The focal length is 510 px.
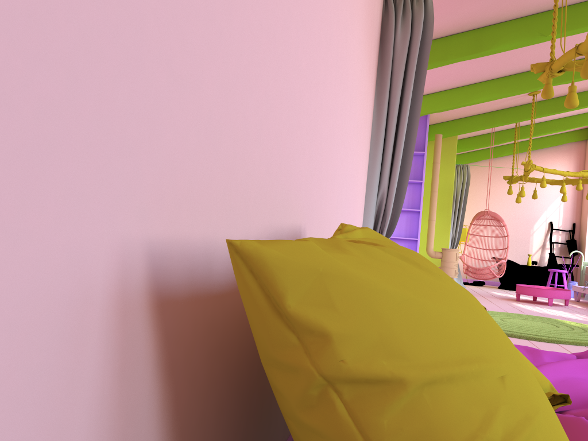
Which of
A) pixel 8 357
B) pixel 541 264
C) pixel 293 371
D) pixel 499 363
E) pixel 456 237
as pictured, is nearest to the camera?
pixel 8 357

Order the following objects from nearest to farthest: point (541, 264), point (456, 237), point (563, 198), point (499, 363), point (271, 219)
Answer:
1. point (499, 363)
2. point (271, 219)
3. point (563, 198)
4. point (456, 237)
5. point (541, 264)

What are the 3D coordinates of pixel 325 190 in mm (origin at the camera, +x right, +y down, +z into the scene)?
(126, -143, 2020)

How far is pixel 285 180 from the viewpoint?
137cm

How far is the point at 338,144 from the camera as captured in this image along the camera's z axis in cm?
226

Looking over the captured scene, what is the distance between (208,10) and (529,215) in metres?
13.6

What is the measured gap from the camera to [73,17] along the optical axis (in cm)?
49

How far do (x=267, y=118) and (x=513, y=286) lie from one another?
11.9 m

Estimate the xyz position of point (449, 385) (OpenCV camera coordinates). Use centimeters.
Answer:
(21, 21, 68)

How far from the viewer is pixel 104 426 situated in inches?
23.6

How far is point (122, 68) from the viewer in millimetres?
578

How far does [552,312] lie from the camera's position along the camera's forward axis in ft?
25.1

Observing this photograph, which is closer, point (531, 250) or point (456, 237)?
point (456, 237)

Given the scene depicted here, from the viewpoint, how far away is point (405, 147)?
3917 mm

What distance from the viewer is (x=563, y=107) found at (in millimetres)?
8954

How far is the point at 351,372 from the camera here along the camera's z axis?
2.06ft

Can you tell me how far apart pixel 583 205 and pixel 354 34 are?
12.2 metres

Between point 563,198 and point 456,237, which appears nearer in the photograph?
point 563,198

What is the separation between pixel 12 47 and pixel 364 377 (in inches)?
20.1

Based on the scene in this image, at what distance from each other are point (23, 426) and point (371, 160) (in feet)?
11.5

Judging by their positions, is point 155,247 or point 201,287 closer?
point 155,247

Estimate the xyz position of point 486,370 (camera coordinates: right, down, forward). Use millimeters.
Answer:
(273, 204, 723)

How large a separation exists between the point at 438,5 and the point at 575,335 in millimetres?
3464
